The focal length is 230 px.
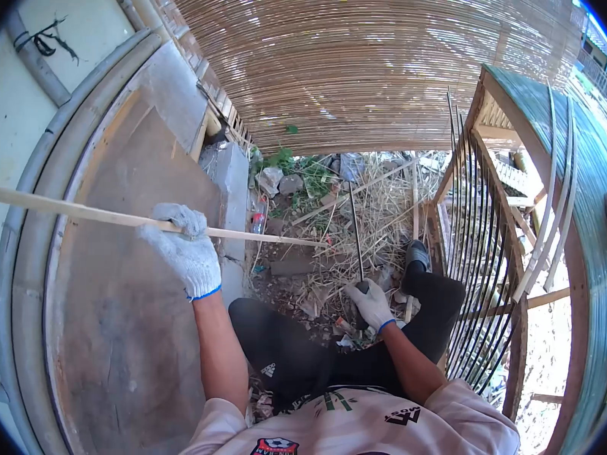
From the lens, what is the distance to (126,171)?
1.482ft

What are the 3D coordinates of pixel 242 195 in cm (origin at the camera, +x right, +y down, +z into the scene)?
(-30.3, -15.7, 112.3)

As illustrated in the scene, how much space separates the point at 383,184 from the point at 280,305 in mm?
802

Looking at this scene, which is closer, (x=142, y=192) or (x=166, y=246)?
(x=166, y=246)

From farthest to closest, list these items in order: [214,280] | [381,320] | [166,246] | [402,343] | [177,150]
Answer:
[177,150]
[381,320]
[402,343]
[214,280]
[166,246]

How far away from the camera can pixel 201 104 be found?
85.0 centimetres

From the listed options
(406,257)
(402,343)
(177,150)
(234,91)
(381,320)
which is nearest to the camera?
(402,343)

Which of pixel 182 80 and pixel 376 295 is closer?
pixel 376 295

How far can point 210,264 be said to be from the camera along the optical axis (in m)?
0.31

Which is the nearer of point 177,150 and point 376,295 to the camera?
point 376,295

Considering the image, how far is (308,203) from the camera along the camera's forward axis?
1.19m

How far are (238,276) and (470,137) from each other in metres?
1.06

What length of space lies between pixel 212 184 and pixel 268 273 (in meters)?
0.48

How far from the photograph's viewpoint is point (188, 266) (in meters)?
0.27

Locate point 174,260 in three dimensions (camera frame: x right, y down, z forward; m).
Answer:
(-0.164, 0.042, 0.264)

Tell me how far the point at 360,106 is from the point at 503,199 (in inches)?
45.46

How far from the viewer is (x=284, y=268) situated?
1.09m

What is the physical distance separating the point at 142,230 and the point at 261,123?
130.7 centimetres

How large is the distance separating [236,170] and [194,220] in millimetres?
853

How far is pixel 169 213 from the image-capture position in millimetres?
258

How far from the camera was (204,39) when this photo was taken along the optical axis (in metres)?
0.64

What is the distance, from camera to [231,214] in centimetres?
99.5

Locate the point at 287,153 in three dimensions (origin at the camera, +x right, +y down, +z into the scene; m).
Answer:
(-0.086, -0.392, 1.189)
